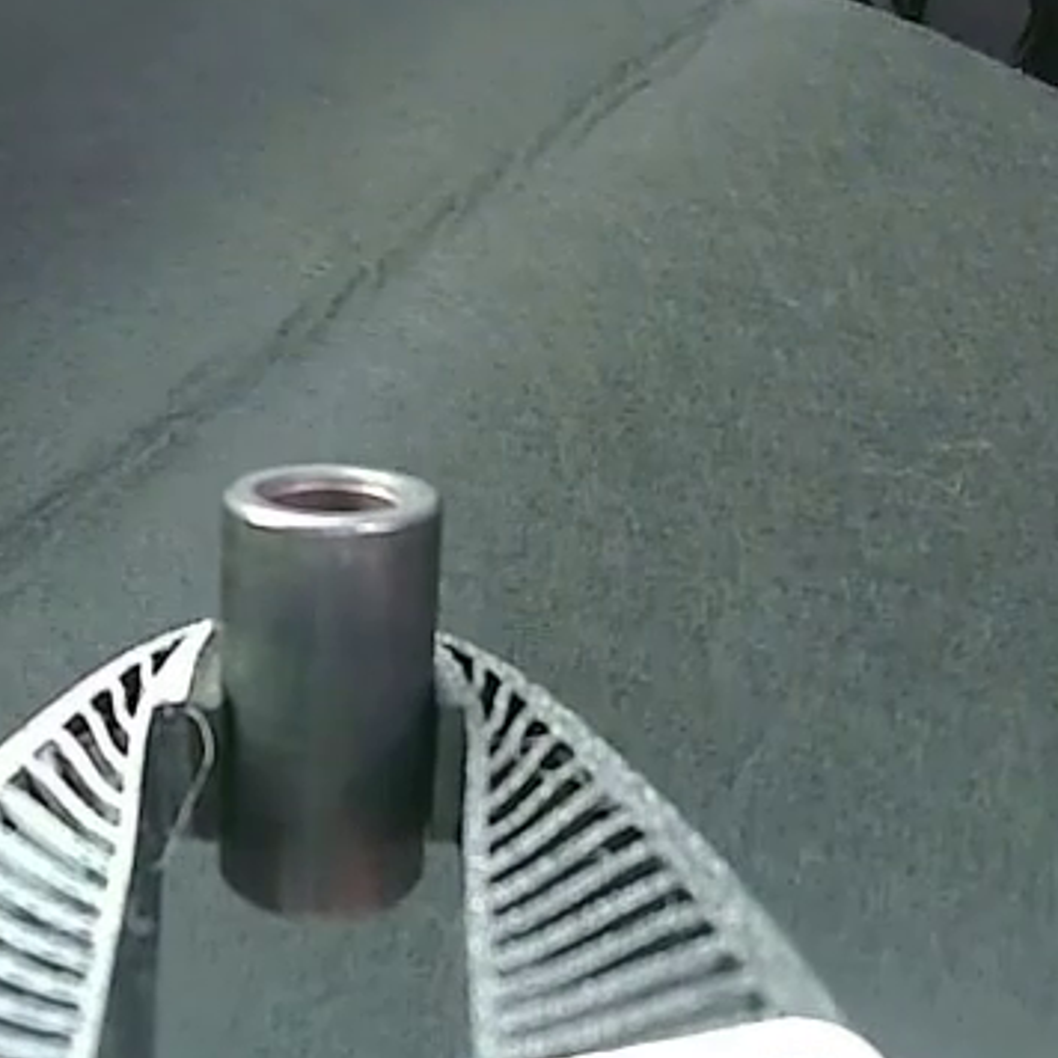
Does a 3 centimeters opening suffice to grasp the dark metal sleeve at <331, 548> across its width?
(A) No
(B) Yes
(B) Yes
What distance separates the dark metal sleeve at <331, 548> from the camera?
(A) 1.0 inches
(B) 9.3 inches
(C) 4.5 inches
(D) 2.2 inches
(C) 4.5 inches
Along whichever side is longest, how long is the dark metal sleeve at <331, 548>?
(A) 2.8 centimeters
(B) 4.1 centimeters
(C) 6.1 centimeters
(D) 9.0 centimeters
(B) 4.1 centimeters
